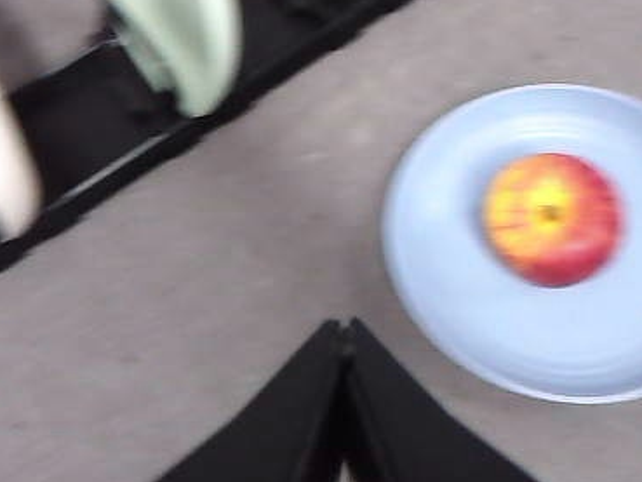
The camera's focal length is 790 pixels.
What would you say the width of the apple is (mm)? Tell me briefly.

Maybe 73 millimeters.

